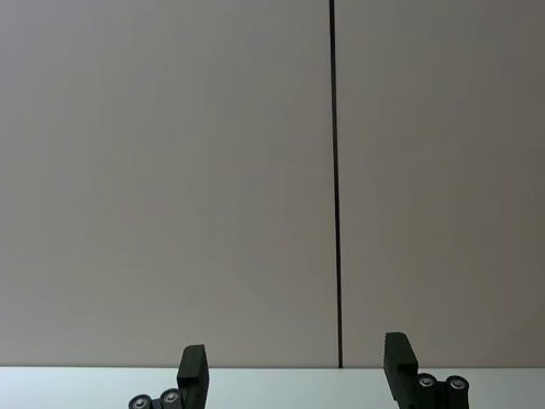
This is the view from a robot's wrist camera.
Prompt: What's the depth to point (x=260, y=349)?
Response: 19.3 in.

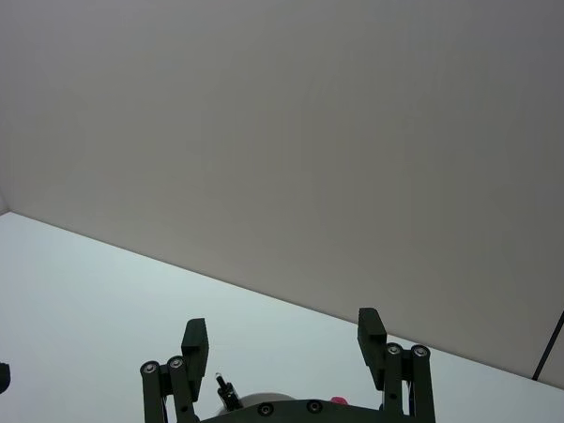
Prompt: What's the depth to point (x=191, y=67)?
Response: 16.7 in.

